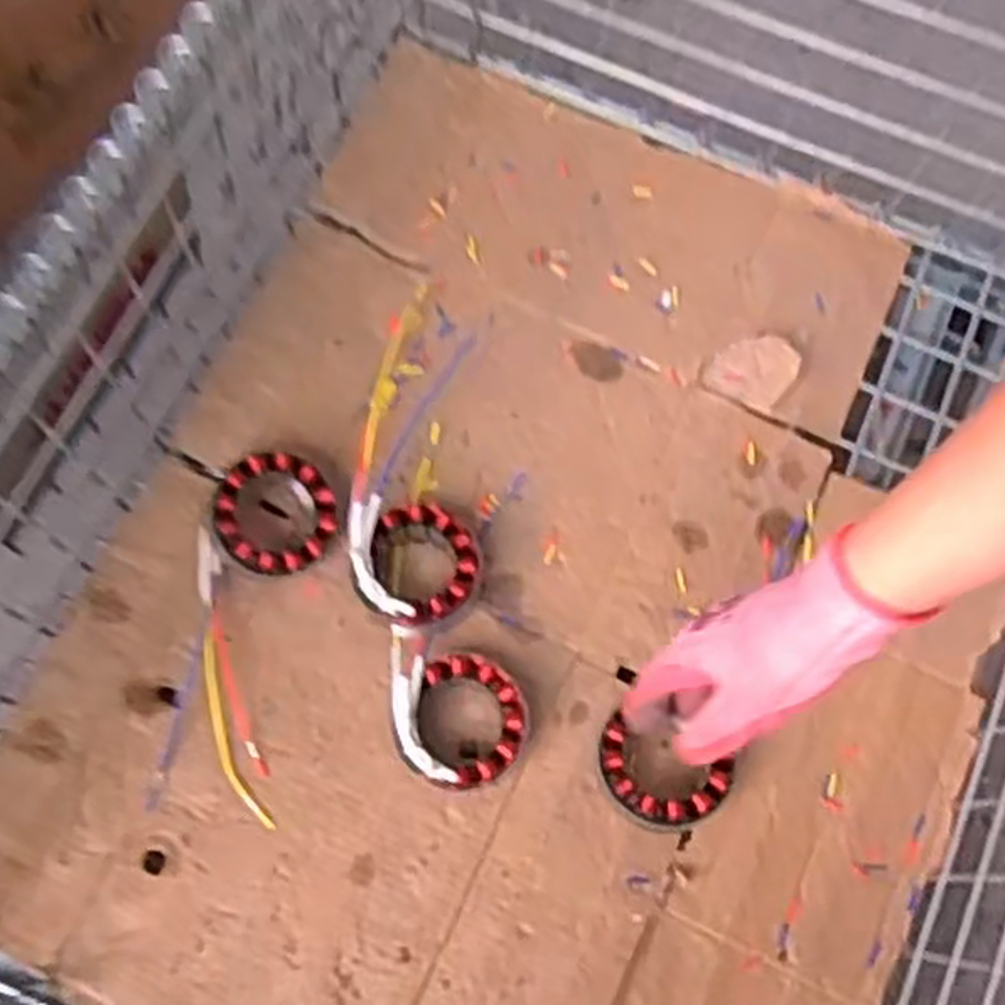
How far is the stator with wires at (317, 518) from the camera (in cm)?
72.8
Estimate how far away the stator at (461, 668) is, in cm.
72.1
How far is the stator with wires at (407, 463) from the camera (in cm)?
76.7
